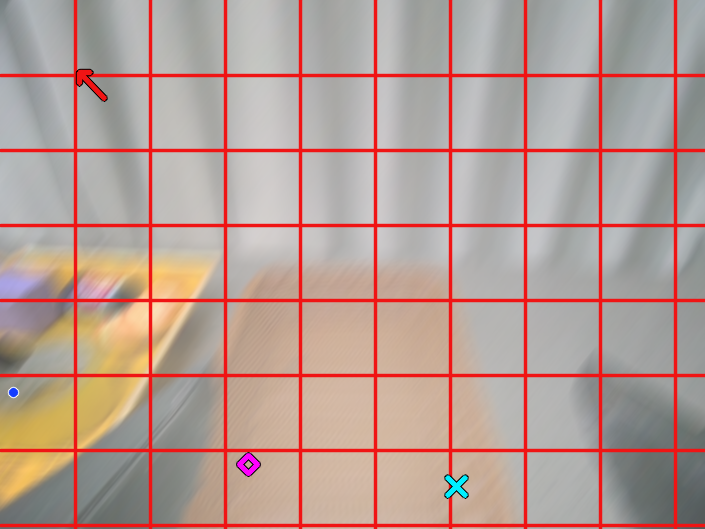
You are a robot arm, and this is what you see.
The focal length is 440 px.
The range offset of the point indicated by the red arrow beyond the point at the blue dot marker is 16 cm.
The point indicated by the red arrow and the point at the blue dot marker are 42 cm apart.
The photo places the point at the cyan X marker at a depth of 34 cm.
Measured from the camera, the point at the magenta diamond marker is 38 cm away.
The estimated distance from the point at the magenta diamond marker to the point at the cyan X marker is 18 cm.
